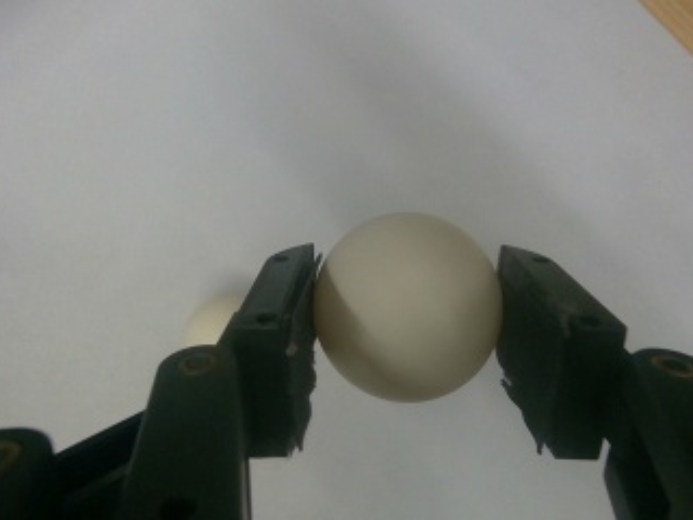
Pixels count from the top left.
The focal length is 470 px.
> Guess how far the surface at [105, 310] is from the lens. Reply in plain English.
The surface at [105, 310] appears at a camera distance of 235mm.
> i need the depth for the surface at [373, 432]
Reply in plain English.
From where the picture was taken, the surface at [373, 432] is about 236mm away.
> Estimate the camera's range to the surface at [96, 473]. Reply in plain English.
Seen from the camera, the surface at [96, 473] lies at a depth of 63mm.
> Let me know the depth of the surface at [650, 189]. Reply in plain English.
The surface at [650, 189] is at a depth of 250mm.
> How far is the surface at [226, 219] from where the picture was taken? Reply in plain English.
From the viewpoint of this photo, the surface at [226, 219] is 241mm away.
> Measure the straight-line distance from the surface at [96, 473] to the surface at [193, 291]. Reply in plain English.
The actual distance between the surface at [96, 473] and the surface at [193, 291] is close to 180mm.
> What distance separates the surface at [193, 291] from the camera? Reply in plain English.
In this image, the depth of the surface at [193, 291] is roughly 238mm.
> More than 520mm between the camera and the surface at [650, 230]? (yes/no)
no
